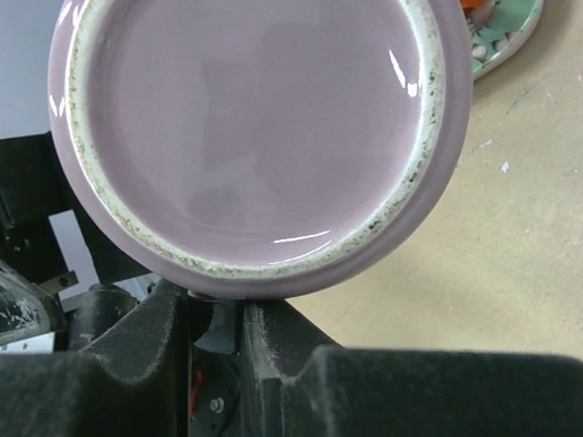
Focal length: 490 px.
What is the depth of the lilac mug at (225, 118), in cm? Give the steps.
True size ≈ 8.3 cm
Edges: (51, 118), (467, 118)
Size in pixels = 467 - 51 = 416 px
Distance from the camera = focal length * true size / size in pixels = 490 * 8.3 / 416 = 9.8 cm
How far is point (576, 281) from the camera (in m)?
0.246
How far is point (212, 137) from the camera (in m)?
0.102
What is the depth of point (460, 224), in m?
0.309
